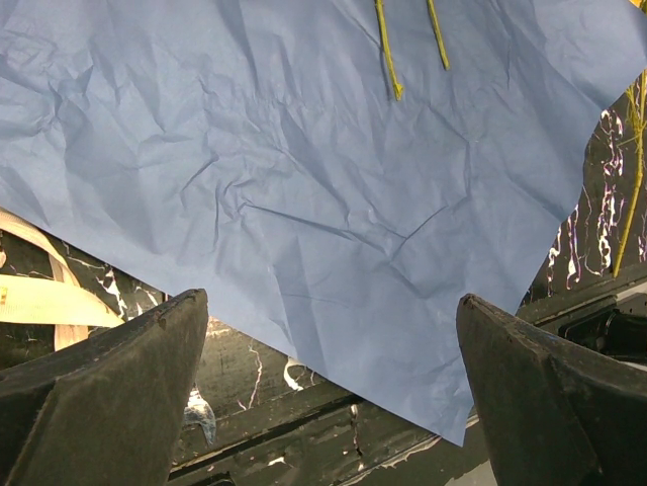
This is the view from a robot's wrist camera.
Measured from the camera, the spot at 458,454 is 436 mm away.
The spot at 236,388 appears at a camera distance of 327 mm.
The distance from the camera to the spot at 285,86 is 340 mm.
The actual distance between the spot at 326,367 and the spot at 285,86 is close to 224 mm.
